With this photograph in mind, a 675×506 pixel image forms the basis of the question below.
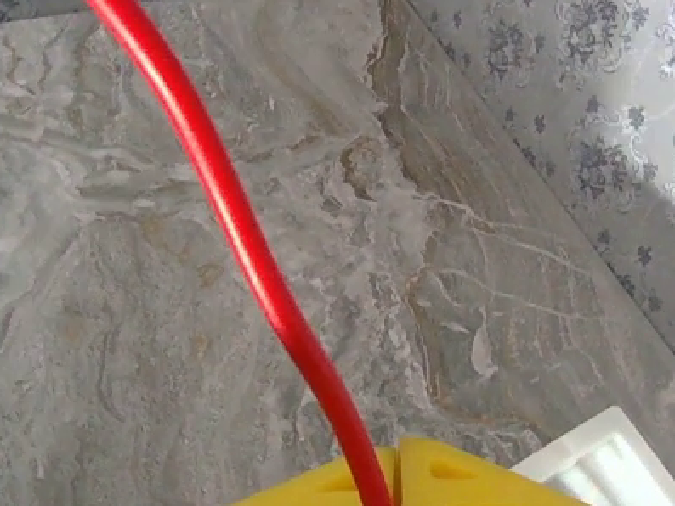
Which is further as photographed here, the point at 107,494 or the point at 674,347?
the point at 674,347

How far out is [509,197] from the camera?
1.412 ft

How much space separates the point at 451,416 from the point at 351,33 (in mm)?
301

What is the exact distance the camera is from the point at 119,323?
350 mm

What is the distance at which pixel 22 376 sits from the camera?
33.0 centimetres

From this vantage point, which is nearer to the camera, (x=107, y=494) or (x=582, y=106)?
(x=107, y=494)

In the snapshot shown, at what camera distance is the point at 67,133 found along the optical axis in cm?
41.3

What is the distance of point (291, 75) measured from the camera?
466 mm

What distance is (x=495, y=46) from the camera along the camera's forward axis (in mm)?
471

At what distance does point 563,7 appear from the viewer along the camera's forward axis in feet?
1.306

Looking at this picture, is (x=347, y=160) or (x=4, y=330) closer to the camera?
(x=4, y=330)

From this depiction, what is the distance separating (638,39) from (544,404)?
8.24 inches

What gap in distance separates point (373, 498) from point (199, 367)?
0.290m

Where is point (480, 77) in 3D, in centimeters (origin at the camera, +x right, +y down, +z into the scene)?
(11.0, -13.5, 49.9)

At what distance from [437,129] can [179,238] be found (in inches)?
7.54

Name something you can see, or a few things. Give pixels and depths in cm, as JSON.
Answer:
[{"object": "worktop", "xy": [65, 328], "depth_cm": 34.6}]

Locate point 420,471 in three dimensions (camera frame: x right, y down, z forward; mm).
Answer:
(10, 26, 81)

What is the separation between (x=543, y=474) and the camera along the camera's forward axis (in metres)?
0.253
